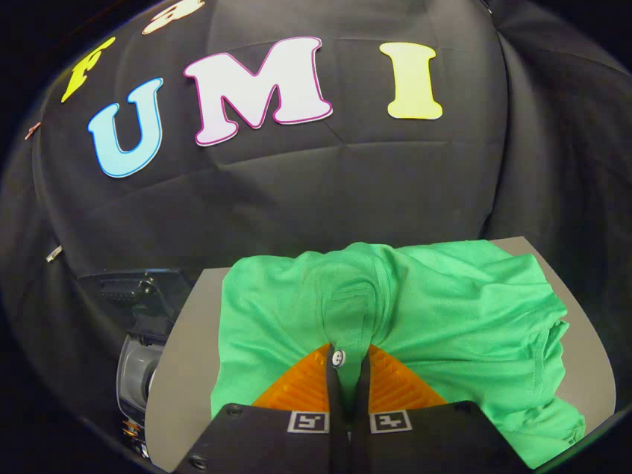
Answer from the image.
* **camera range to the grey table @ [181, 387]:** 15 cm
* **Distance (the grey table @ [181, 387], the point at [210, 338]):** 7 cm
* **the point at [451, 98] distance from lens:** 47 cm
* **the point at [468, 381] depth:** 10 cm
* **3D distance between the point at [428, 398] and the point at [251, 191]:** 65 cm
